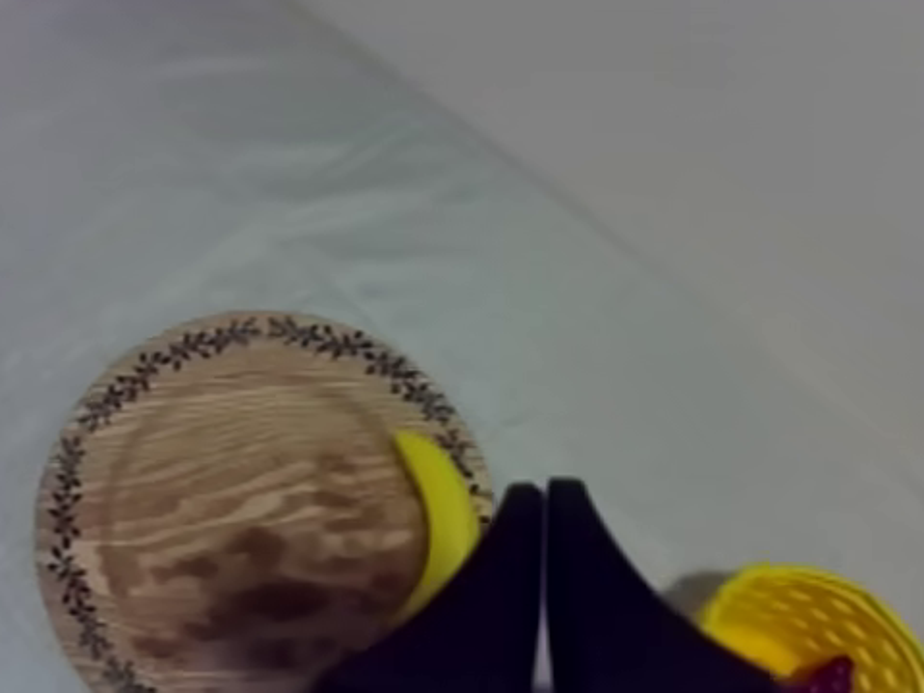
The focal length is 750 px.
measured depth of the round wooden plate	17 in
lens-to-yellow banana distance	17 in
